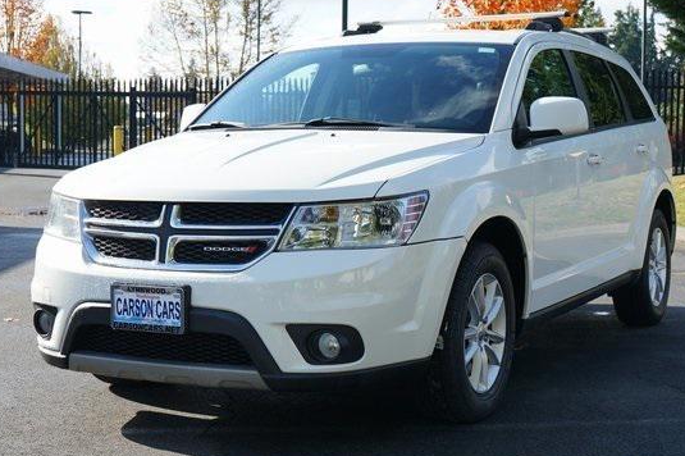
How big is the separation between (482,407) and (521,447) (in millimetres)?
389

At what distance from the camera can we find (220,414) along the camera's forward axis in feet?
18.9

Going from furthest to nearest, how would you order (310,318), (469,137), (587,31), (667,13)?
1. (667,13)
2. (587,31)
3. (469,137)
4. (310,318)

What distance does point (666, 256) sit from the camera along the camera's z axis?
8.55m

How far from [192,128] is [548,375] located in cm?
243

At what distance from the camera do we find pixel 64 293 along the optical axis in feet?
16.9

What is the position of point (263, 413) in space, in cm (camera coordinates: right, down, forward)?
(-39, 90, 579)

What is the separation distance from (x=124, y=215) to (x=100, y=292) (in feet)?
1.15

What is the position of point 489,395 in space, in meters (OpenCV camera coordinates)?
(0.70, 0.79, 5.62)

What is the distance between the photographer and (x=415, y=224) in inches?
194

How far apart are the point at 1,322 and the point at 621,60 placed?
468 centimetres

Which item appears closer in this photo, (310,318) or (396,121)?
(310,318)

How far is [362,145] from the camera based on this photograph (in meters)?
5.51

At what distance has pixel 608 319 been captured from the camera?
8716 mm

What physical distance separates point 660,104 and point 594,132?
20.5 meters

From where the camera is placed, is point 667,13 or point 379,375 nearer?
point 379,375

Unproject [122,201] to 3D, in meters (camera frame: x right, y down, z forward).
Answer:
(-0.94, -0.11, 5.12)

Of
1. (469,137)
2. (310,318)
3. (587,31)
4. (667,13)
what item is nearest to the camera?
(310,318)

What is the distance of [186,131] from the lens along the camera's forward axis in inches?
261

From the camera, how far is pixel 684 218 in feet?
52.6

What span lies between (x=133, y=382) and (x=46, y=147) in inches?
1054

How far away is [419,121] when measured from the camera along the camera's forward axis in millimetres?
6003

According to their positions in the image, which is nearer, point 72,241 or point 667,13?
point 72,241
